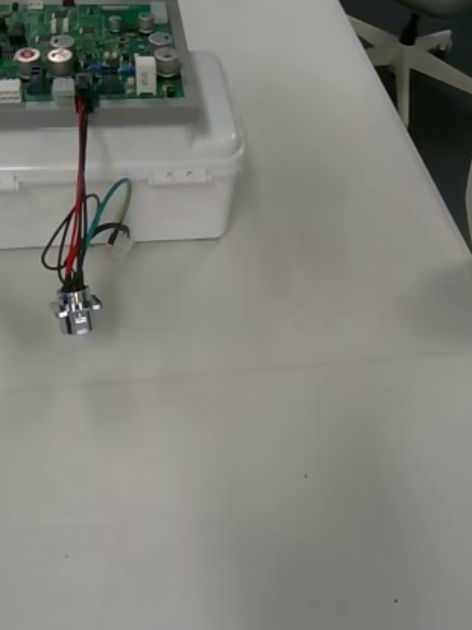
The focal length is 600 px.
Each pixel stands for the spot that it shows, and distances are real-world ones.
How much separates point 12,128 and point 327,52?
510 mm

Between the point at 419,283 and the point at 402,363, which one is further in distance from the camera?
the point at 419,283

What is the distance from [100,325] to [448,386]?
0.929 ft

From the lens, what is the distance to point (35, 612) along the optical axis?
36.0 cm

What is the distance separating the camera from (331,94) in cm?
71.0

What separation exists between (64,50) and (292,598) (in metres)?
0.401

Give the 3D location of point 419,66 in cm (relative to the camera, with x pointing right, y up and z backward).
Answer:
(59.7, 81.0, -187.9)

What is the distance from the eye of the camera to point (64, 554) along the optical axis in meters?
0.380

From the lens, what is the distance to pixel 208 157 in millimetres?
454

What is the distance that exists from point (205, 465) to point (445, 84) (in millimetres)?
2046

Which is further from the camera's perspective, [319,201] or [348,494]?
[319,201]

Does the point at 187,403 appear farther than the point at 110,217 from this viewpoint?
No

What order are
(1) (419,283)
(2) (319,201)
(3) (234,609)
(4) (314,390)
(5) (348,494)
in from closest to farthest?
1. (3) (234,609)
2. (5) (348,494)
3. (4) (314,390)
4. (1) (419,283)
5. (2) (319,201)

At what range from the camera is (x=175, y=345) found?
0.478 metres

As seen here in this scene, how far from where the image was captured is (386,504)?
419 mm

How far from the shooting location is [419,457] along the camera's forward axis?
44.2 cm

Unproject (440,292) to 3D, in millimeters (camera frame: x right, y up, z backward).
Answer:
(186, 21, -539)

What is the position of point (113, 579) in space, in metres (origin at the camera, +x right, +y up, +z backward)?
(-0.075, -0.162, -0.375)

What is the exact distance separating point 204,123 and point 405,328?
24.1 centimetres

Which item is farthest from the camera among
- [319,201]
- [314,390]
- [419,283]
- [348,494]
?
[319,201]

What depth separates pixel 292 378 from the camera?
0.471 metres

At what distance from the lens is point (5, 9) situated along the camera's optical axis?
0.474 meters

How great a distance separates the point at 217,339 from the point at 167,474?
118 millimetres
